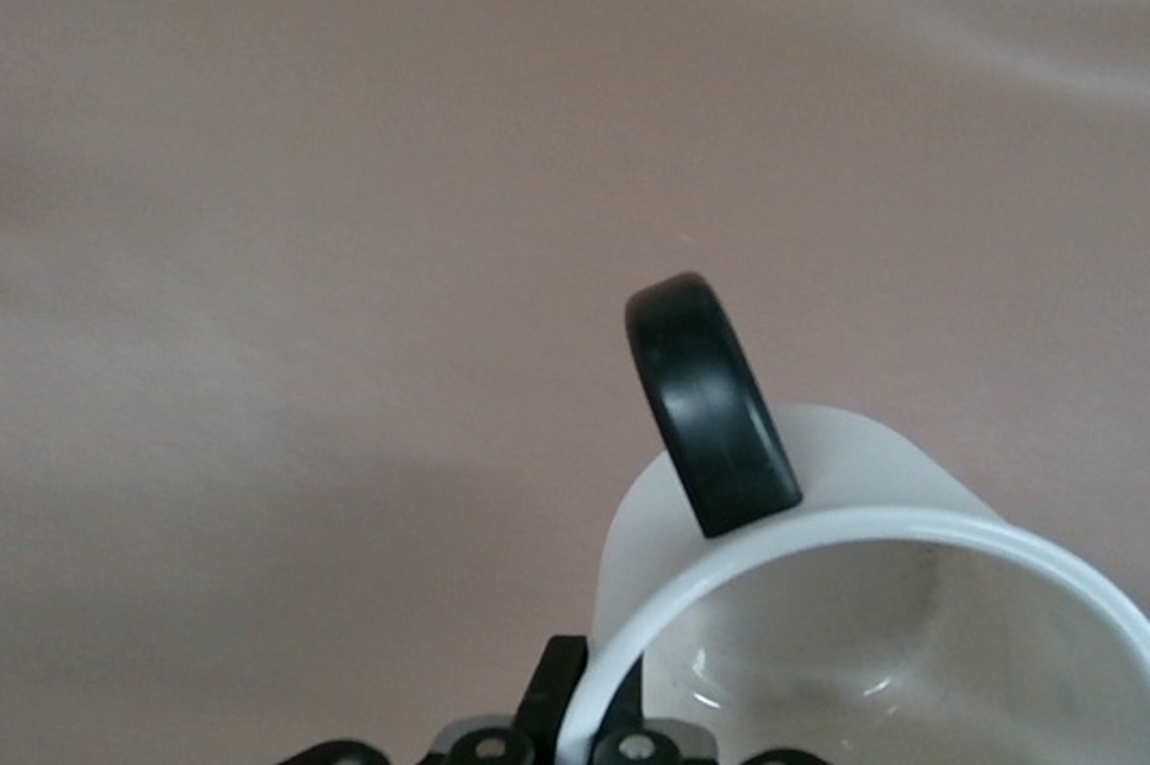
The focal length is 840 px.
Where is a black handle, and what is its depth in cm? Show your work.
Position in the image: (699, 381)
Opposite edges: (656, 284), (755, 518)
Apparent span = sqrt((755 - 656)**2 + (518 - 284)**2) = 254 px
Physical span ~ 3.9 cm
Depth = focal length * physical span / apparent span = 840 * 3.9 / 254 = 12.9 cm
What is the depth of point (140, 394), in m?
0.39
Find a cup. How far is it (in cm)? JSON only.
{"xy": [875, 626], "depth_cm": 20.1}
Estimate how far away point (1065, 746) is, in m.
0.15
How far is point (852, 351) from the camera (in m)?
0.43
